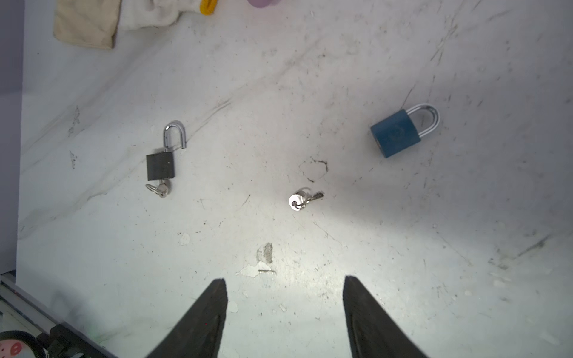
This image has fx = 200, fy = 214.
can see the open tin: No
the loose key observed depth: 7.0 inches
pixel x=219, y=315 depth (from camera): 3.4 inches
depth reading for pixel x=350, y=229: 6.4 inches
